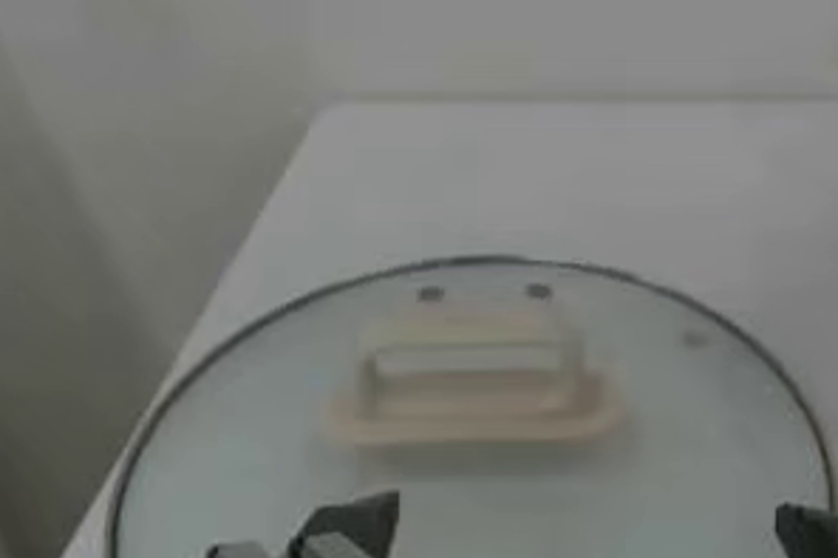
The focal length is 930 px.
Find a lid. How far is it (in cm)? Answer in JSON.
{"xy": [587, 431], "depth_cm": 34.6}
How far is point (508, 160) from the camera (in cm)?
59.0
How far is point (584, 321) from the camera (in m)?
0.447
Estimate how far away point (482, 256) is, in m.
0.503
